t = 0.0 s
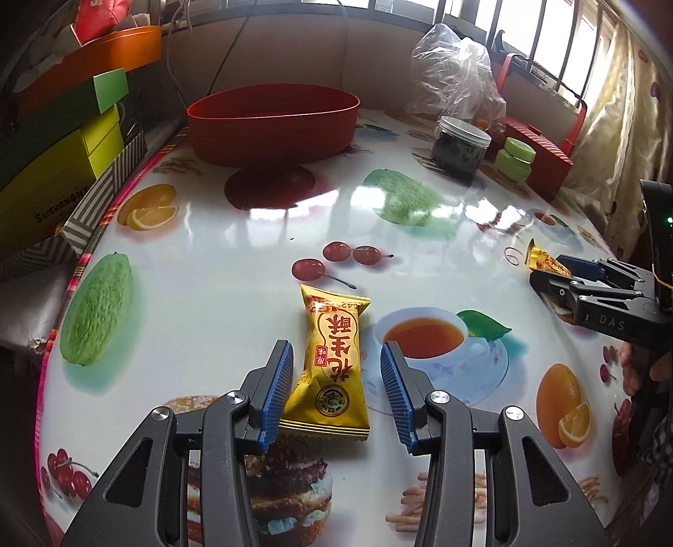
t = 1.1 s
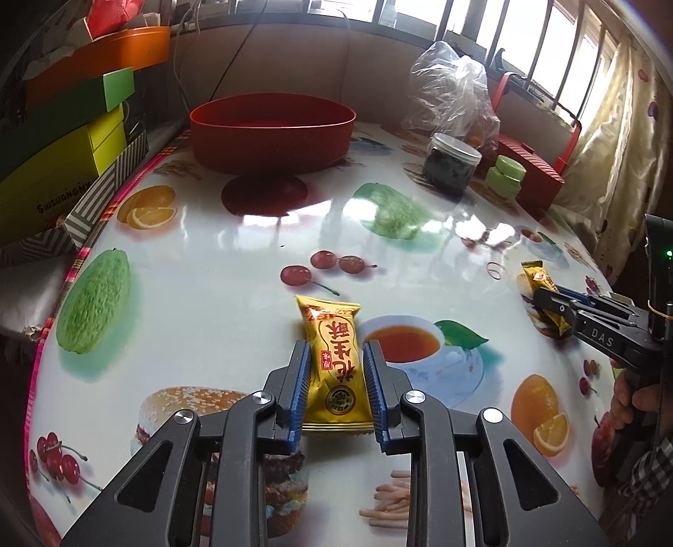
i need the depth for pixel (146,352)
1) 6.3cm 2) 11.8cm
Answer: 2
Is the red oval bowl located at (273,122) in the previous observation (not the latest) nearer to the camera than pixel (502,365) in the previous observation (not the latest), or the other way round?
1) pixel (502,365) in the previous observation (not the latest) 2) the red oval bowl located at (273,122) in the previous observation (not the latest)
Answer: 1
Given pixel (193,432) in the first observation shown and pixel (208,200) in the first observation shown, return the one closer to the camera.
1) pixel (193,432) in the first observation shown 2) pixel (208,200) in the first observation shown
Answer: 1
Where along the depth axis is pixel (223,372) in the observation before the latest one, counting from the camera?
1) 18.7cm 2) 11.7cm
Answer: 2
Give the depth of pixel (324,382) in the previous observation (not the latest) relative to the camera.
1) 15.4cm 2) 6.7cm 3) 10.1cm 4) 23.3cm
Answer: 3
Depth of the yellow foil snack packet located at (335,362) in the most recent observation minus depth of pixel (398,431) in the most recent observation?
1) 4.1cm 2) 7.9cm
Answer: 1
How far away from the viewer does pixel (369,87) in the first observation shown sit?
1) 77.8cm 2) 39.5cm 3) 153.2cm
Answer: 2
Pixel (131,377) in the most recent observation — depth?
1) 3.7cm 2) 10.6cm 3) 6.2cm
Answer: 2
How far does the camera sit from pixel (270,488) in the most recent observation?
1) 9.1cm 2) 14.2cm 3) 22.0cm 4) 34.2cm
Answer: 1
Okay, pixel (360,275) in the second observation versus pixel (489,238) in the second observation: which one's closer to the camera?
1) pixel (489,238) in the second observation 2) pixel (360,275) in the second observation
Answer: 2
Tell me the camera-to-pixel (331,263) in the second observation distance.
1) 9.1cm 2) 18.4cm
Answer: 2
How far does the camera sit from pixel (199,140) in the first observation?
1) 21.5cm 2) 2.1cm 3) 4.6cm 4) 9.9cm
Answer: 1
